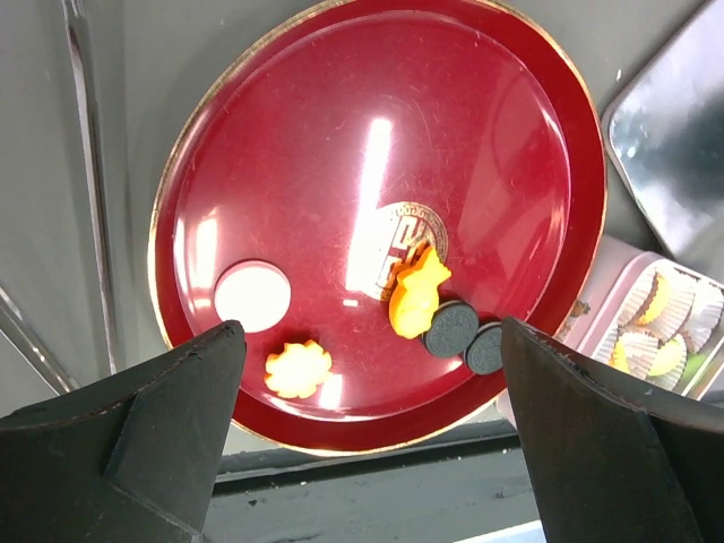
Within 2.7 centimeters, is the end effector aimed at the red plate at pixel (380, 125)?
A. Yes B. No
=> A
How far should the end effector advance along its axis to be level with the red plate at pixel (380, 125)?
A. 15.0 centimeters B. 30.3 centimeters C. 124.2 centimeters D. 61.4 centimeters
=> A
